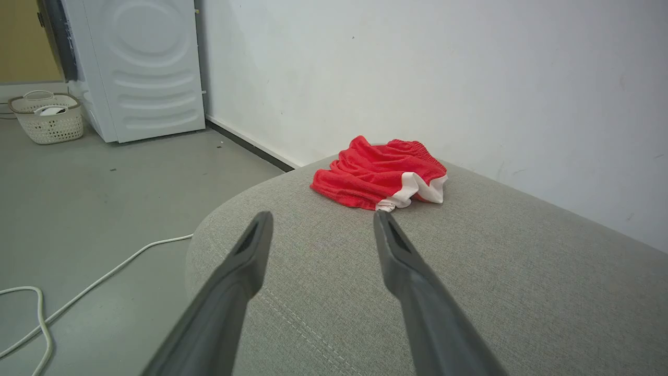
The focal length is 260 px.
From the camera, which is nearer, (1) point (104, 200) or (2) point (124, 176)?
(1) point (104, 200)

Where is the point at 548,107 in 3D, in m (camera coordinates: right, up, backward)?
(0.466, 0.160, -0.541)

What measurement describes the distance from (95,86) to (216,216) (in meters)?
1.14

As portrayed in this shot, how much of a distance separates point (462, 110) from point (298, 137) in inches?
25.83

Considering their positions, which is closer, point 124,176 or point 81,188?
point 81,188

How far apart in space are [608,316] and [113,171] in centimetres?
150.2

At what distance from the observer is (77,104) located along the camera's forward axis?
3.925ft

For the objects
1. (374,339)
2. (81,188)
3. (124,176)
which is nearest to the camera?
(374,339)

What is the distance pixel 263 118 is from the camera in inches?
48.01

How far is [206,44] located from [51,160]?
90.3 centimetres

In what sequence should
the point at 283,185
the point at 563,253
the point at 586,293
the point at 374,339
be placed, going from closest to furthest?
the point at 374,339 < the point at 586,293 < the point at 563,253 < the point at 283,185

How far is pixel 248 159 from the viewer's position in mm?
1345

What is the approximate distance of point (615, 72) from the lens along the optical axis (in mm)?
455

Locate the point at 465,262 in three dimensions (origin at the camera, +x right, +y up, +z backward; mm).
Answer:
(147, -91, -284)

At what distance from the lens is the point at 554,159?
1.857 feet

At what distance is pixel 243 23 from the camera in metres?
1.08

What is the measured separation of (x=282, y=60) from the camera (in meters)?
1.01

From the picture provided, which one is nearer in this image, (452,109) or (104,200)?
(452,109)

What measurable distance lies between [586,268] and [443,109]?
49.7 centimetres

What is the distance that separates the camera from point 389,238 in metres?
0.09

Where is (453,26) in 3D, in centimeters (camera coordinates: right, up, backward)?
(28.9, 37.1, -60.7)

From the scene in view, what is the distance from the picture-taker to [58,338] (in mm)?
510

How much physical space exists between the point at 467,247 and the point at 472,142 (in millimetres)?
455
